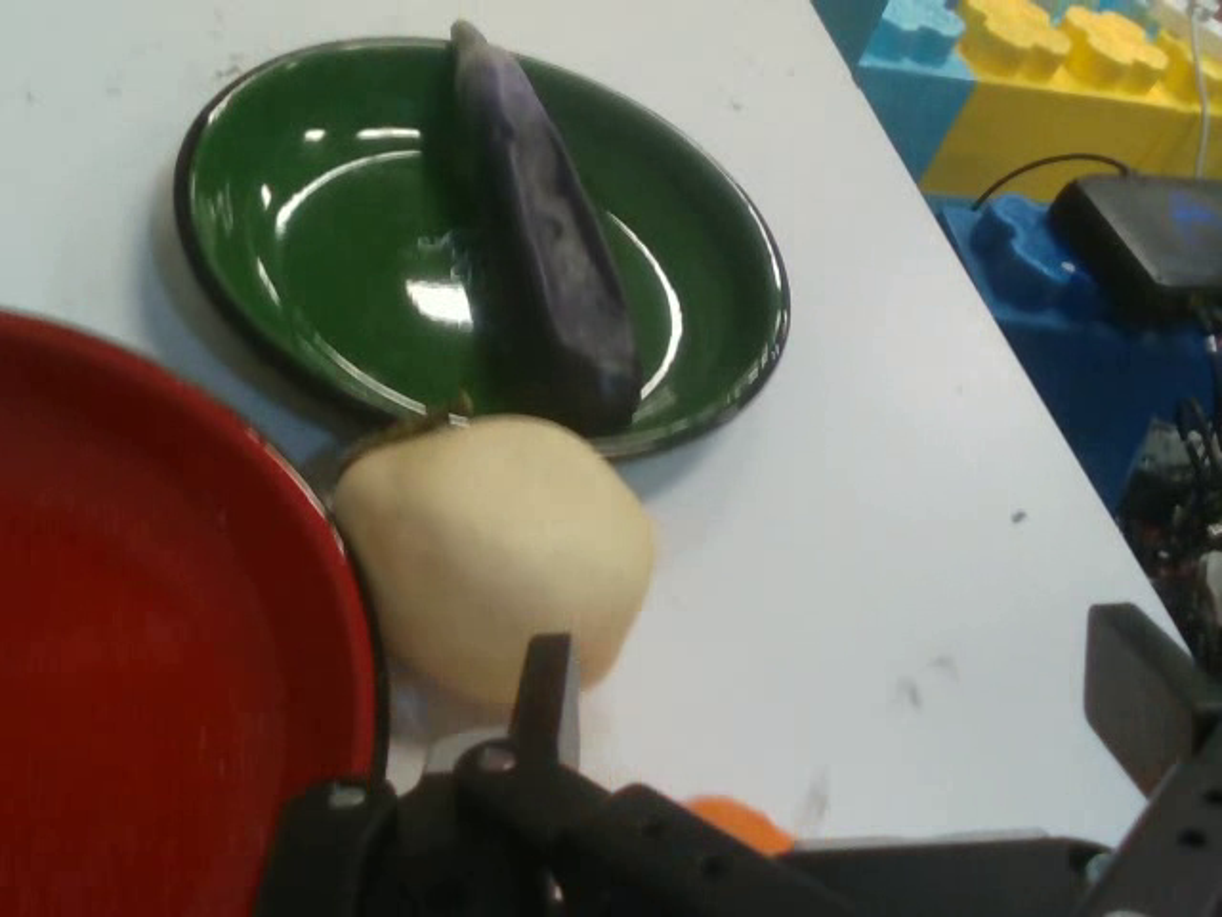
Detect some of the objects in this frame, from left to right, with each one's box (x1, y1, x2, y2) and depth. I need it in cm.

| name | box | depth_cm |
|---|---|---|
| red bowl | [0, 313, 386, 917] | 30.2 |
| green oval bowl | [176, 40, 789, 457] | 43.7 |
| pale yellow round vegetable | [332, 416, 655, 705] | 29.0 |
| purple eggplant | [453, 21, 642, 436] | 39.4 |
| orange object | [687, 797, 794, 856] | 27.3 |
| blue toy block | [855, 0, 976, 181] | 122.8 |
| yellow toy block | [920, 0, 1197, 201] | 134.8 |
| blue toy block | [938, 197, 1212, 512] | 105.3 |

